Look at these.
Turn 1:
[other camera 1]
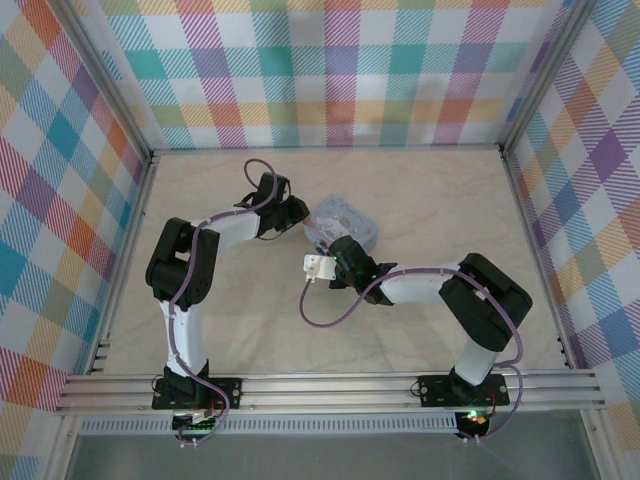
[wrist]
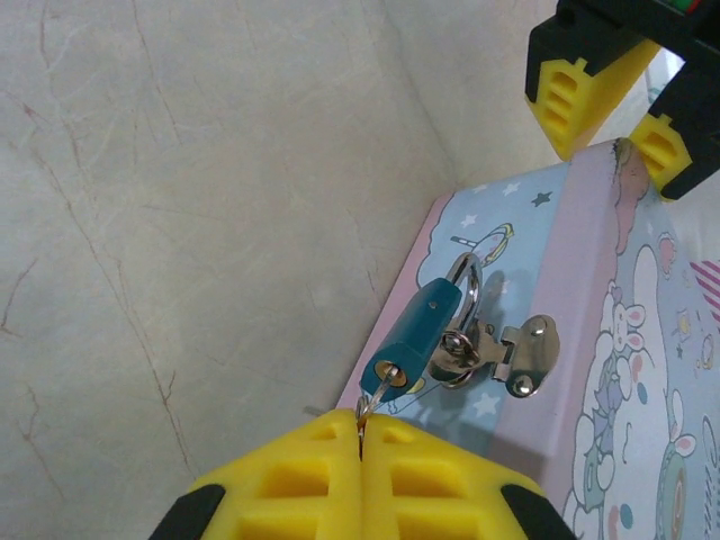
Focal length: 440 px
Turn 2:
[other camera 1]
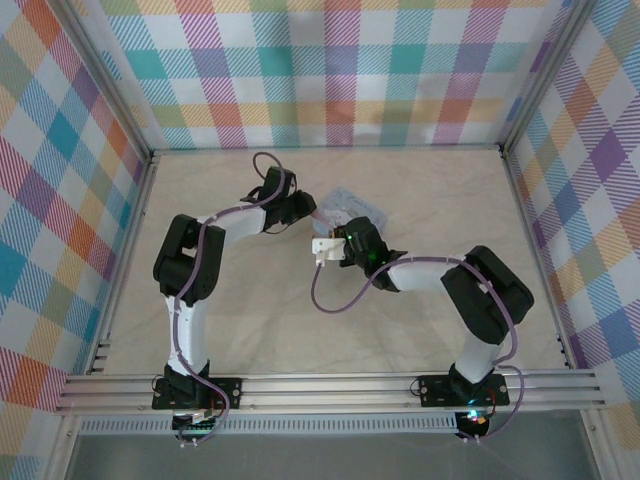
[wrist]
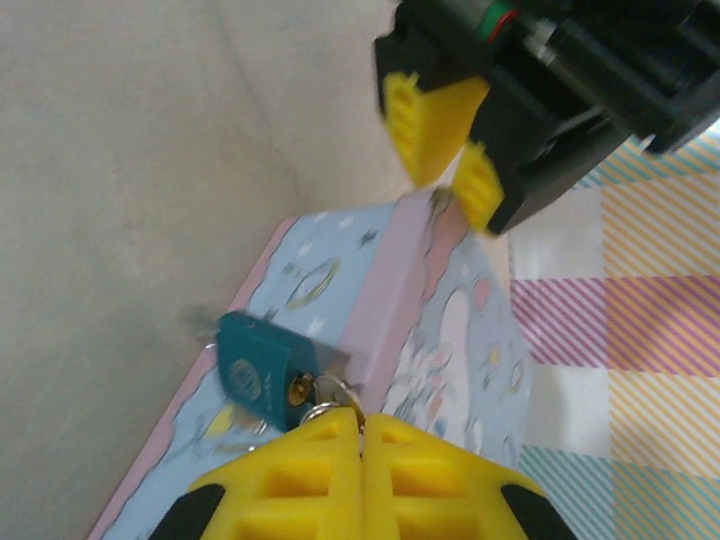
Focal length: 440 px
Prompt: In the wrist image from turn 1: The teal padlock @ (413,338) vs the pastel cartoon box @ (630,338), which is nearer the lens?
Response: the teal padlock

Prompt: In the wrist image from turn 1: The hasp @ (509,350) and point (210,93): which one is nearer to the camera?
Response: the hasp @ (509,350)

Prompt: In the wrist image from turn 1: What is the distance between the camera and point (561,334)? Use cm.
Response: 10.2 cm

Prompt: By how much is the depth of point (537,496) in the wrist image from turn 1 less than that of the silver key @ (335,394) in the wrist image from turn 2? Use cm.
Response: 4.0 cm

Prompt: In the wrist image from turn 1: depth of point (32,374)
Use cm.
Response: 9.7 cm

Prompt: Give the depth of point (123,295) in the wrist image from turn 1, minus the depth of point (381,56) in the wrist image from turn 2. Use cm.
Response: -3.3 cm

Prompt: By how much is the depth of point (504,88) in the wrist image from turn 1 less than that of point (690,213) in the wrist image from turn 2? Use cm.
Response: 14.0 cm

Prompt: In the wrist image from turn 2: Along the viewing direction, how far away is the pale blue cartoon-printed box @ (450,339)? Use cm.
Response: 14.6 cm

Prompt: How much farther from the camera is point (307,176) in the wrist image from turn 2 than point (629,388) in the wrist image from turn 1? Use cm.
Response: 8.7 cm

